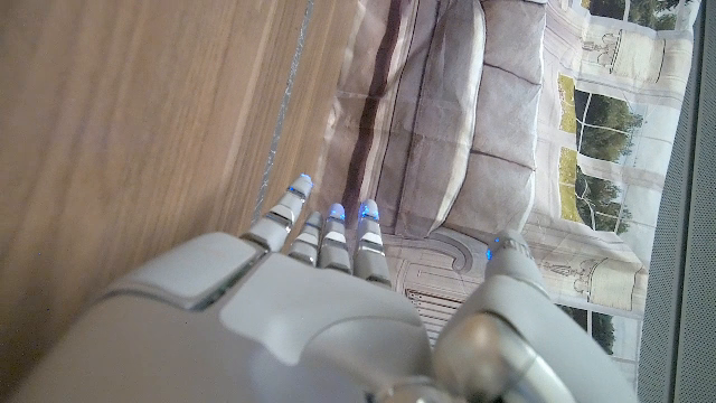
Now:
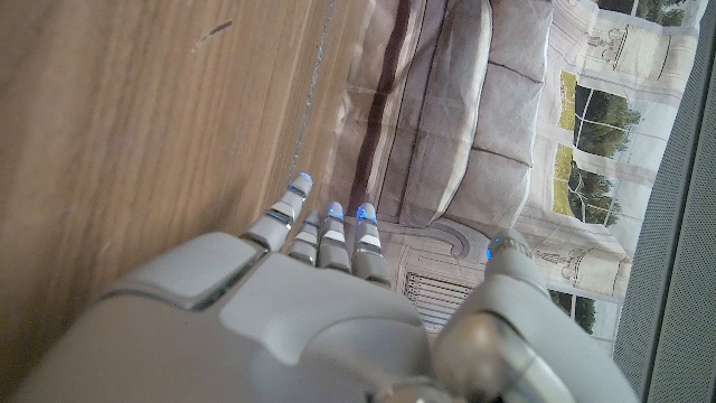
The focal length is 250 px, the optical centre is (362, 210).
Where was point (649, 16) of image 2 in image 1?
[641, 21]
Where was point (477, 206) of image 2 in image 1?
[479, 213]
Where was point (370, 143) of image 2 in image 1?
[363, 150]
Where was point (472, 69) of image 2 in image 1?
[467, 71]
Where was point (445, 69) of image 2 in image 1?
[439, 72]
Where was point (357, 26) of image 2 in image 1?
[346, 29]
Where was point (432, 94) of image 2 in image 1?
[426, 97]
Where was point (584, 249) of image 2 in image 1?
[597, 259]
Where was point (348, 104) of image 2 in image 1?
[338, 110]
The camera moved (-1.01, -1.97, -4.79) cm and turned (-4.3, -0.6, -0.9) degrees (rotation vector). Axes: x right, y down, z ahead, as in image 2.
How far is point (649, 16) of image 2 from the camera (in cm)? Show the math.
Same point in image 1: (641, 21)
Lens distortion: small, but non-square pixels can throw off triangulation
Depth by eye: about 64.1 cm
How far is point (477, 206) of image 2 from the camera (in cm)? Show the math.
Same point in image 1: (479, 213)
Lens distortion: small
With the camera's turn undone = (479, 213) rotated by (4.3, 0.6, 0.9) degrees = (482, 196)
Disparity in y = 196 - 206 = -10 px
Pixels from centre = 196 - 210 = -14 px
Depth = (focal length * move down - pixels from centre * move ahead) / disparity = (250 * (-1.97) - (-14) * (-4.79)) / (-10) = (-492.5 - 67.06) / (-10) = -559.56 / (-10) = 56.0 cm
